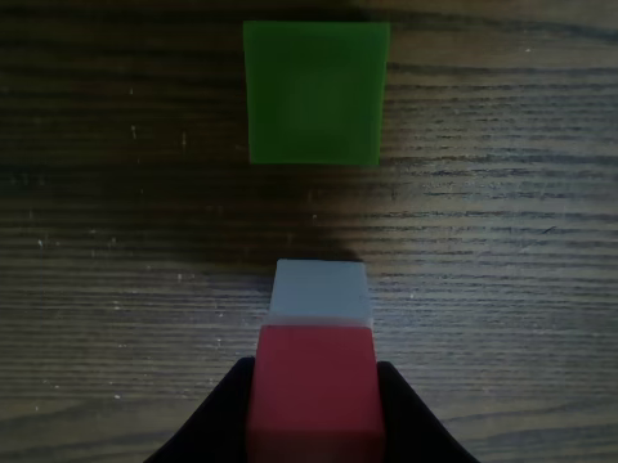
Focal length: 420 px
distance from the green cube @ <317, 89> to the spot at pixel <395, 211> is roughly 0.049 m
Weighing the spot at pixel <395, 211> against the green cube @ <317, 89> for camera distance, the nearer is the green cube @ <317, 89>.
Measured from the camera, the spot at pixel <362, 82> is 0.078 m away.
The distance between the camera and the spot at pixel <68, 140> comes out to 0.109 m.
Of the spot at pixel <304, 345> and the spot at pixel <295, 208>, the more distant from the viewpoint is the spot at pixel <295, 208>.
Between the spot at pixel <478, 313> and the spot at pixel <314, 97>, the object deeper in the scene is the spot at pixel <478, 313>.
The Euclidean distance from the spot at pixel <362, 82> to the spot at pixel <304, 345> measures 0.056 m.
